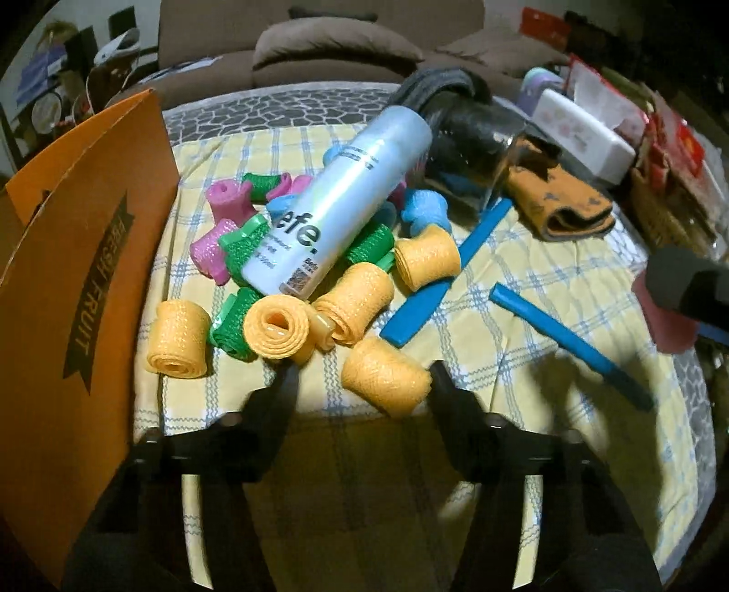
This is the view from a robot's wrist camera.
- Which one is more distant from the lens: the spot at (602, 279) or the spot at (397, 427)?
- I'd go with the spot at (602, 279).
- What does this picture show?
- A black gripper reaches toward colourful rolled-up bands and a pale spray can on a checked cloth, with an orange box at the left and a sofa behind.
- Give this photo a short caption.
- Gripper above a cluttered table
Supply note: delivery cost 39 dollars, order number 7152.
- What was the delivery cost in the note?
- The delivery cost was 39 dollars.
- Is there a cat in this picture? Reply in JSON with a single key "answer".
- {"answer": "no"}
